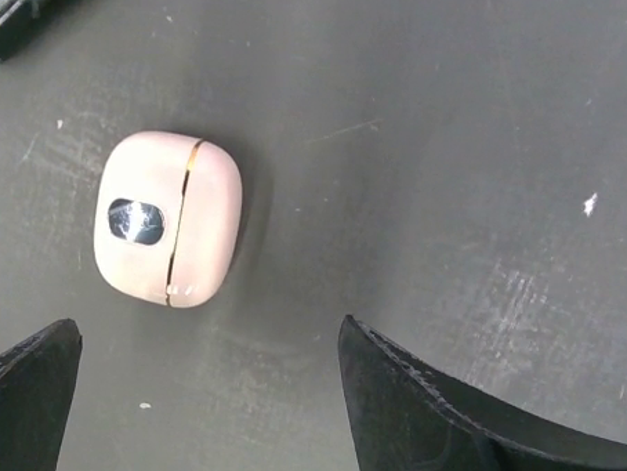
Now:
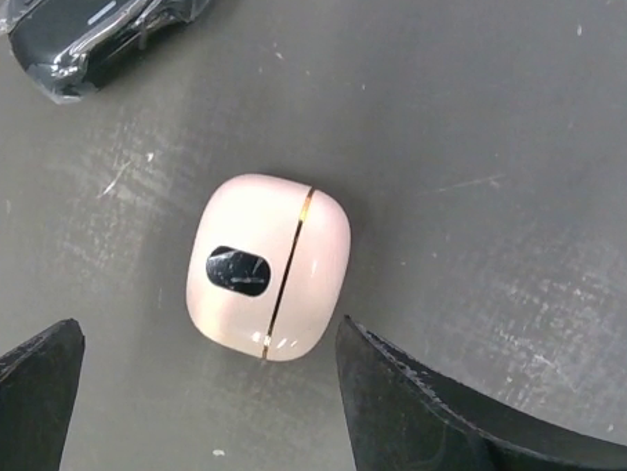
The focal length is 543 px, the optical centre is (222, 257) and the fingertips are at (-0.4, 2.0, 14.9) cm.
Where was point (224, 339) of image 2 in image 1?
[130, 289]
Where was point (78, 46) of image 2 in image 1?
out of view
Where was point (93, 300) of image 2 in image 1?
[19, 266]
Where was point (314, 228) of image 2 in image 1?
[201, 177]
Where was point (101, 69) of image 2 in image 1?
[1, 39]
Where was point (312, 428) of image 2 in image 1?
[229, 376]
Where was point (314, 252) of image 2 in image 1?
[203, 199]
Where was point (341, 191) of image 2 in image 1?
[233, 143]
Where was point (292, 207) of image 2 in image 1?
[179, 158]
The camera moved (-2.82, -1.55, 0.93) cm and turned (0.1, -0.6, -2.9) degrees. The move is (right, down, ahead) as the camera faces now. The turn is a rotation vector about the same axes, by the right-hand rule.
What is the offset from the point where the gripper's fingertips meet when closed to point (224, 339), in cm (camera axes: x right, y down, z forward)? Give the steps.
Same point in image 1: (130, 289)
Lens distortion: small
With the camera's turn undone = (130, 289) rotated by (-0.1, 0.6, 2.9) degrees = (134, 285)
Shift in x = 134 − 224 = -90 px
Pixels from centre = 134 − 222 = -88 px
Depth = (focal length × move right − pixels from centre × move ahead) ÷ shift = (543 × (-2.82) − (-88) × 0.93) ÷ (-90) = (-1531.26 − (-81.84)) ÷ (-90) = -1449.42 ÷ (-90) = 16.1 cm
Right of the camera = (x − centre x) × depth ÷ focal length = (224 − 222) × 16.1 ÷ 543 = 0.1 cm
Down from the camera = (y − centre y) × depth ÷ focal length = (339 − 257) × 16.1 ÷ 543 = 2.4 cm
From the fingertips = (right, down, depth) − fingertips = (0.1, 2.4, 16.1) − (-0.4, 2.0, 14.9) = (0.5, 0.4, 1.2) cm
Would closing now pinch that exact spot? maybe
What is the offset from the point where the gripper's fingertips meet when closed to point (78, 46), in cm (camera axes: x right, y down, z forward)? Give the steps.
Same point in image 1: out of view, so can't triangulate
Depth by eye ≈ 15.3 cm
Right of the camera = (x − centre x) × depth ÷ focal length = (78 − 222) × 15.3 ÷ 543 = -4.1 cm
Down from the camera = (y − centre y) × depth ÷ focal length = (46 − 257) × 15.3 ÷ 543 = -5.9 cm
From the fingertips = (right, down, depth) − fingertips = (-4.1, -5.9, 15.3) − (-0.4, 2.0, 14.9) = (-3.7, -7.9, 0.4) cm
Would closing now pinch that exact spot? no
